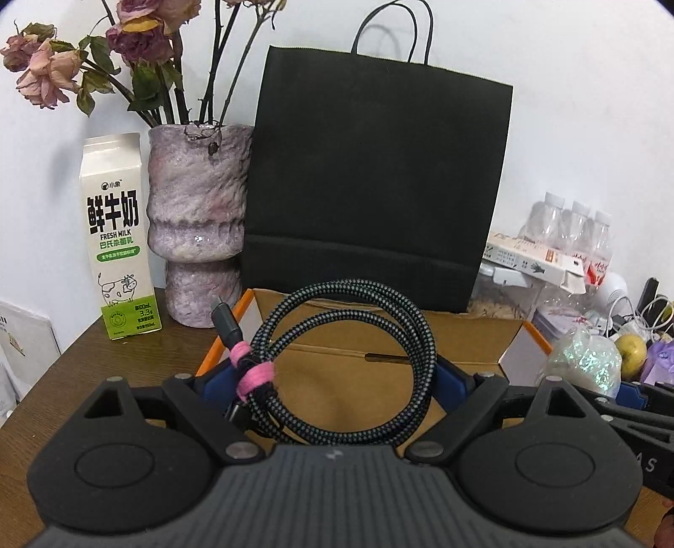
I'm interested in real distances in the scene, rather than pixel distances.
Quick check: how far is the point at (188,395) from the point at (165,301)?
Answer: Best guess: 33.8 centimetres.
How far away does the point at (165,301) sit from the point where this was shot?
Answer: It's roughly 36.8 centimetres from the lens.
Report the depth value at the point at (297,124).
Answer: Roughly 27.4 centimetres from the viewpoint.
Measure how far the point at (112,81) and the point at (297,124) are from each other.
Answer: I get 21.5 centimetres.
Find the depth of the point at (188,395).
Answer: Depth: 8.1 centimetres.
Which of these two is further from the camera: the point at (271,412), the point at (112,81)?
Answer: the point at (112,81)
